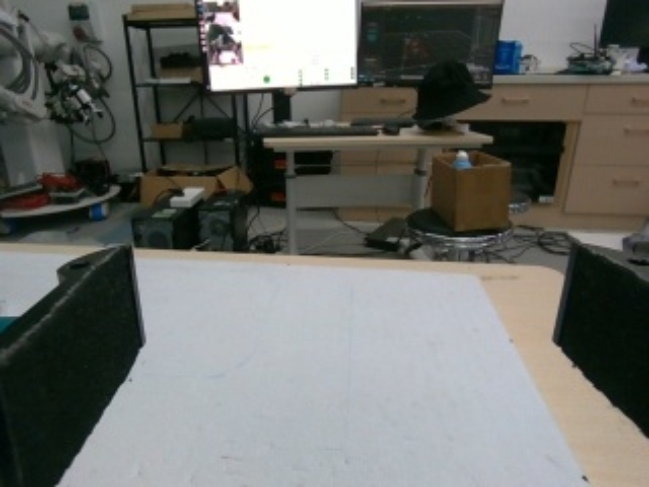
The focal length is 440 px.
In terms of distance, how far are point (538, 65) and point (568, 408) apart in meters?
2.876

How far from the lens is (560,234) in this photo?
2.635 meters

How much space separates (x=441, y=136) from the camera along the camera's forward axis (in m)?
1.595

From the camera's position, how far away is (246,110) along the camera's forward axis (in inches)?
128.59

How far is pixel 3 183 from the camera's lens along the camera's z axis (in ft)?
9.283

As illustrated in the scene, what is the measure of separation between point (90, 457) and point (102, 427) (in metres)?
0.022

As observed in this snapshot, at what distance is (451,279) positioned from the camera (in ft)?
1.483

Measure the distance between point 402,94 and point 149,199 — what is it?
1690 mm

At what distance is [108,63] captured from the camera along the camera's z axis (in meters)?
3.228

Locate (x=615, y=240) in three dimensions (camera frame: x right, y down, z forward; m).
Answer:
(1.584, -0.017, 2.486)

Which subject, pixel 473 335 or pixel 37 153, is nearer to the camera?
pixel 473 335

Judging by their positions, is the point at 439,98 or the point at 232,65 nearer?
the point at 439,98

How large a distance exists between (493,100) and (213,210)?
5.499 ft

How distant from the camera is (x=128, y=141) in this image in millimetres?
3384

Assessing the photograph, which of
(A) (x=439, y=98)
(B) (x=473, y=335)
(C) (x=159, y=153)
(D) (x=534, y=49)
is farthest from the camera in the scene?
(C) (x=159, y=153)

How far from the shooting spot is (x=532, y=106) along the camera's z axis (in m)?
2.484

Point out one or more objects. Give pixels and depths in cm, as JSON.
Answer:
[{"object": "bare mat", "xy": [307, 374], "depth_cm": 30.3}]

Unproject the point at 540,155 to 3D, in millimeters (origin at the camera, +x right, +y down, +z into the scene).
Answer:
(1235, -507, 2595)
